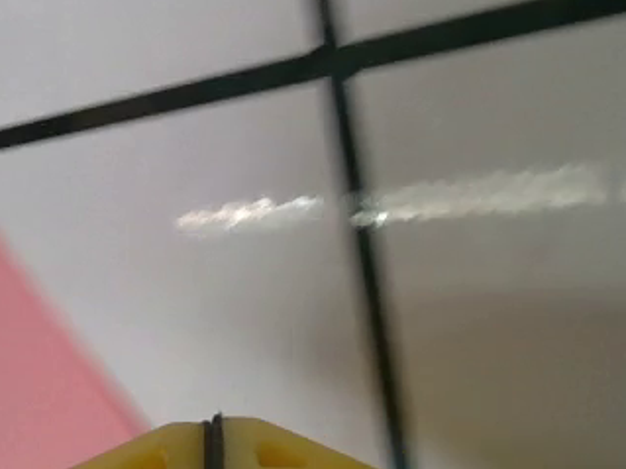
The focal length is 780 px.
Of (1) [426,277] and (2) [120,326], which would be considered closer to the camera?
(1) [426,277]

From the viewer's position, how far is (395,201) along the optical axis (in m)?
0.10

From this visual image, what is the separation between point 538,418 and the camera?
0.10 metres

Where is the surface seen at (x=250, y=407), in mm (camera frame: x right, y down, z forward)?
(-9, 25, 114)

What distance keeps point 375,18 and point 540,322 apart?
4.0 cm

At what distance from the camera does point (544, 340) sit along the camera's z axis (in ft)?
0.31

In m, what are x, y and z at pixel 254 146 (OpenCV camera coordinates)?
(-0.008, -0.012, 0.106)

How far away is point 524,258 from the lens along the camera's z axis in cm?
9.3

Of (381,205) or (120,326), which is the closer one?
(381,205)

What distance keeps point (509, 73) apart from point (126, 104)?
0.06m

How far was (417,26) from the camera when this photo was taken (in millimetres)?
93

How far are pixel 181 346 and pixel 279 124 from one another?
0.04 metres

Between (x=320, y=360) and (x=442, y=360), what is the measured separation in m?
0.02

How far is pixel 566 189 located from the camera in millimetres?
89

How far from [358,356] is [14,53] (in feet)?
0.25

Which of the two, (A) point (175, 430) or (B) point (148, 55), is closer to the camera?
(A) point (175, 430)

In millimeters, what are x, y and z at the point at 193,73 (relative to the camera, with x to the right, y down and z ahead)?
(-17, -23, 108)

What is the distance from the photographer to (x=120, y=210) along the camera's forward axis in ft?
0.39

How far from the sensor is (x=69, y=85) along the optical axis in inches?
4.71

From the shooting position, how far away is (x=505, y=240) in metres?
0.09

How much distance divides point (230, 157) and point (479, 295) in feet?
0.12
